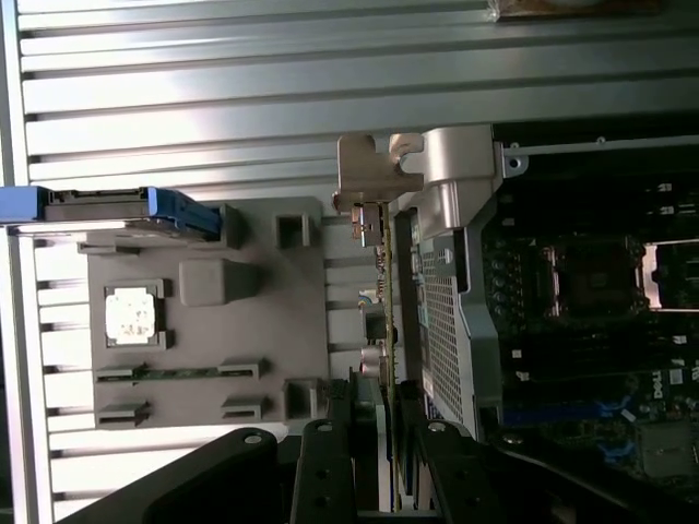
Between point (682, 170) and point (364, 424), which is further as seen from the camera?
point (682, 170)

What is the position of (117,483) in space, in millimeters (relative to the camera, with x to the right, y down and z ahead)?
(-219, 205, 404)

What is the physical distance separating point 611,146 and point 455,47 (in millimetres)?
226

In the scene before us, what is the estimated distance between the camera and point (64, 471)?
0.40 meters

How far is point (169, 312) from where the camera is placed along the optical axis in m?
0.40

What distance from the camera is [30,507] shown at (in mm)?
404

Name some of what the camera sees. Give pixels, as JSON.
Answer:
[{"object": "gpu", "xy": [383, 273]}]

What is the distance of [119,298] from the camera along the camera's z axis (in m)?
0.38

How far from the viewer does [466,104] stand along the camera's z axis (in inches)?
16.10

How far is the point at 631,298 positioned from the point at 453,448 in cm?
37.0

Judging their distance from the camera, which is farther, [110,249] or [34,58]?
[34,58]

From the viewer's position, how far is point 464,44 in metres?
0.41

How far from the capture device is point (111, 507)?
7.6cm

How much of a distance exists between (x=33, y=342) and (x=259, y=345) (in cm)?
21.6

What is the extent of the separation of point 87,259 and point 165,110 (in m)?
0.16

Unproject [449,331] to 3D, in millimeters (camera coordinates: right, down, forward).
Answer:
(66, 42, 280)

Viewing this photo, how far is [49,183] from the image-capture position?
407 millimetres

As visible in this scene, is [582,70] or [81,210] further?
[582,70]
